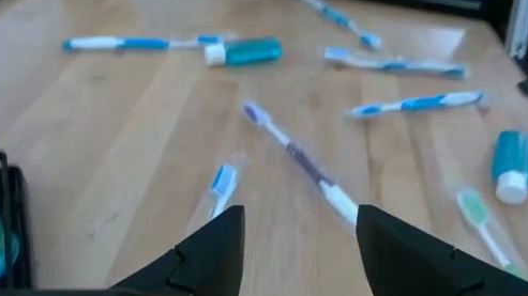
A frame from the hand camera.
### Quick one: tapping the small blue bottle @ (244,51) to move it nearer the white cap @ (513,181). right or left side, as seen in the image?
left

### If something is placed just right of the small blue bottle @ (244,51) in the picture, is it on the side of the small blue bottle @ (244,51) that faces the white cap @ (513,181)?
yes

